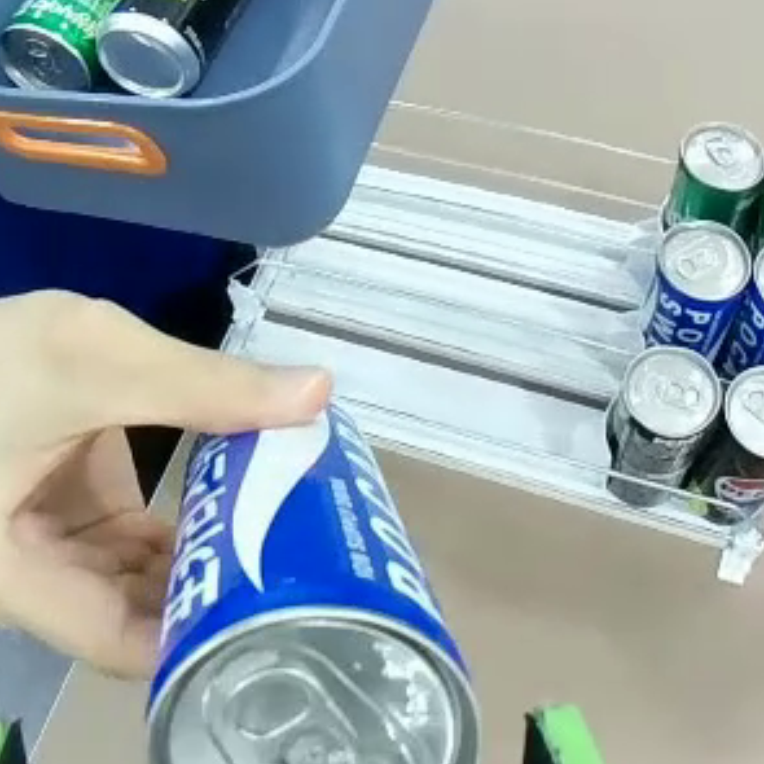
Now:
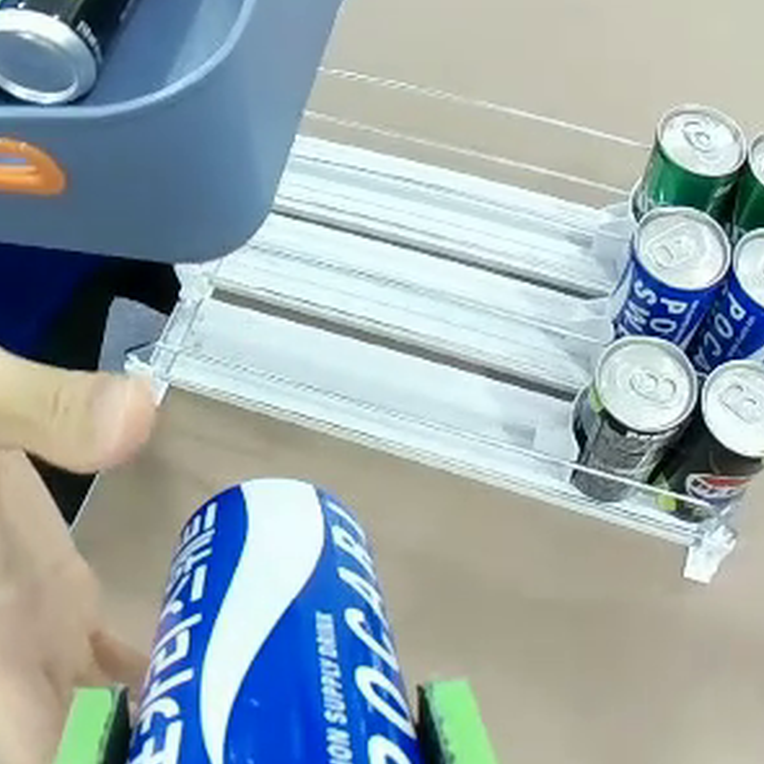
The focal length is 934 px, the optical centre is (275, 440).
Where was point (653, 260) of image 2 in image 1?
[677, 273]
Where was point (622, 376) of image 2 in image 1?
[649, 385]
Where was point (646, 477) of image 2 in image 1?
[678, 482]
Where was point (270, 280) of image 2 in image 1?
[319, 302]
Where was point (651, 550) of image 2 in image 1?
[685, 553]
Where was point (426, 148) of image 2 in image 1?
[465, 171]
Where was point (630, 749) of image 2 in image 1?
[665, 745]
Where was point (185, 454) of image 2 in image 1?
hidden
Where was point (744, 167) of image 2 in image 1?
out of view
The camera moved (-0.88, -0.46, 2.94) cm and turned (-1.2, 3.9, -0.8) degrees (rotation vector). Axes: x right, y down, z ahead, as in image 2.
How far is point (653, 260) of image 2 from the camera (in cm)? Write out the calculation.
Match in image 1: (677, 273)
Lens distortion: too large to triangulate
Depth by eye ≈ 44.0 cm
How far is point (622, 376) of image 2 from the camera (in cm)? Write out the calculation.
Match in image 1: (649, 385)
Lens distortion: too large to triangulate
Depth by eye ≈ 43.7 cm
